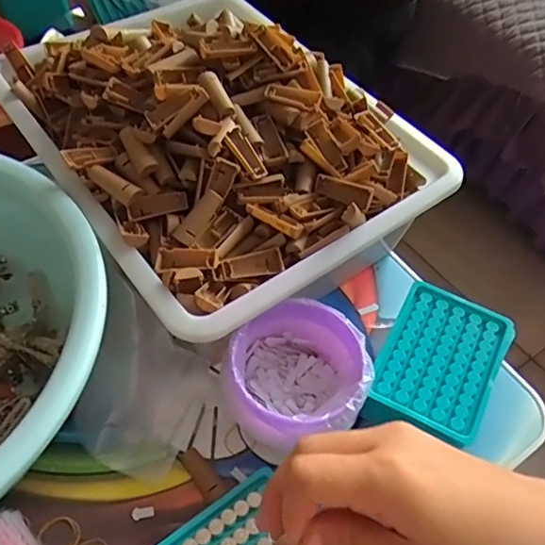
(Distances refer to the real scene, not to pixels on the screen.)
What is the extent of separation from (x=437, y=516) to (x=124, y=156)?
0.38 metres

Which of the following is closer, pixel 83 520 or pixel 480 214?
pixel 83 520

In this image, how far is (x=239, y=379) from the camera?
0.41m

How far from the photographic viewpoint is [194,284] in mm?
420

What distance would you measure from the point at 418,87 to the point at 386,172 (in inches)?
34.23

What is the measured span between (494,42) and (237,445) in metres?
0.97

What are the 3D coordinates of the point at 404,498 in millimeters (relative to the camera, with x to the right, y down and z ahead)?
(51, 88, 210)

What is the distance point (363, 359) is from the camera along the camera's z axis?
0.43m

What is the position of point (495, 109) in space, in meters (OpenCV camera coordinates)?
(0.452, -0.329, 1.098)

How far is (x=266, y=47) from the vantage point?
49.7cm

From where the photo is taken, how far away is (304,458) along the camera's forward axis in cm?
22.4

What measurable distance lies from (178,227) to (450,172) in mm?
262

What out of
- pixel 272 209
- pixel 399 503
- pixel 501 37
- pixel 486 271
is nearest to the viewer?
pixel 399 503

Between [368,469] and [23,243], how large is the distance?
421 millimetres

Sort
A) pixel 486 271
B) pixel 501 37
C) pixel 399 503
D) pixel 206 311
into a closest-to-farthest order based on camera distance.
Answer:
1. pixel 399 503
2. pixel 206 311
3. pixel 501 37
4. pixel 486 271

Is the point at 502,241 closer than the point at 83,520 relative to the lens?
No

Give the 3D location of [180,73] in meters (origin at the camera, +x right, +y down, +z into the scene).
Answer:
(-0.081, -0.175, 0.477)

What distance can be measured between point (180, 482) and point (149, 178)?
25.5cm

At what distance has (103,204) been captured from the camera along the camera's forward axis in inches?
18.32

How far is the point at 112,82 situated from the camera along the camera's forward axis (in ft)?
1.57

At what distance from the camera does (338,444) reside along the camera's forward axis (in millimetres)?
233

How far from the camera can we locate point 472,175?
4.296 ft

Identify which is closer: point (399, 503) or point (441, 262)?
point (399, 503)
